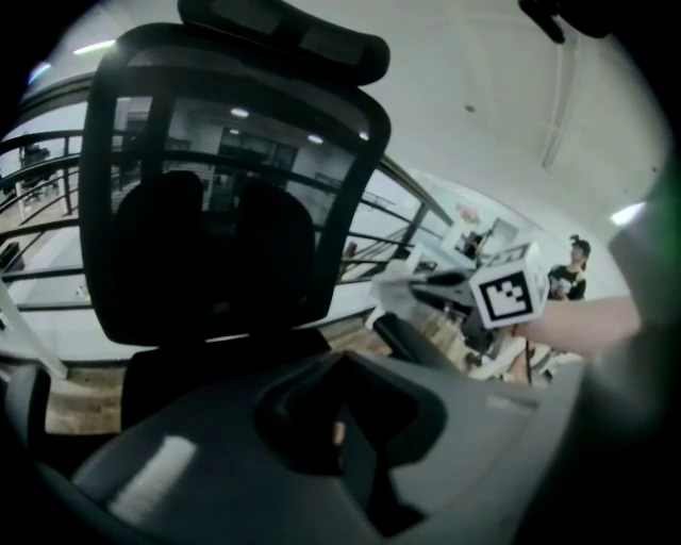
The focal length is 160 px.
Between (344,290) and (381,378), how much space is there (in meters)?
1.208

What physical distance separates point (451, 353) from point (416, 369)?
172.6cm

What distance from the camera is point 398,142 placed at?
3.201 metres

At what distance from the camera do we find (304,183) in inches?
9.08

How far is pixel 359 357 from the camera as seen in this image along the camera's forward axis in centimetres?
9.8

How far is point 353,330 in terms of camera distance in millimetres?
1068

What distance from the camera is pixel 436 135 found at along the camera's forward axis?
2400 millimetres

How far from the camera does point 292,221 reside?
245 mm

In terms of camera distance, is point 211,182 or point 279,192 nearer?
point 211,182

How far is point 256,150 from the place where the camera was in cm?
17.2

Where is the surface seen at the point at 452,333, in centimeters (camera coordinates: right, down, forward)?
(125.9, 68.8, 153.0)

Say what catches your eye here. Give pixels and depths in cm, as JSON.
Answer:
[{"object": "backrest", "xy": [212, 212], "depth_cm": 17.2}]

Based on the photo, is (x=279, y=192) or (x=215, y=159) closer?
(x=215, y=159)

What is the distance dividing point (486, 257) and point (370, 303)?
3.735 feet

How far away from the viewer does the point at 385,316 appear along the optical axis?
295mm

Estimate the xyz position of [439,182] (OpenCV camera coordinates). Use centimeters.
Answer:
(265.5, -243.2, 357.0)

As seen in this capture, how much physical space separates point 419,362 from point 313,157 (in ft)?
1.211

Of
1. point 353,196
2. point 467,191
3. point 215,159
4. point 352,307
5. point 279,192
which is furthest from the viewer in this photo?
point 467,191
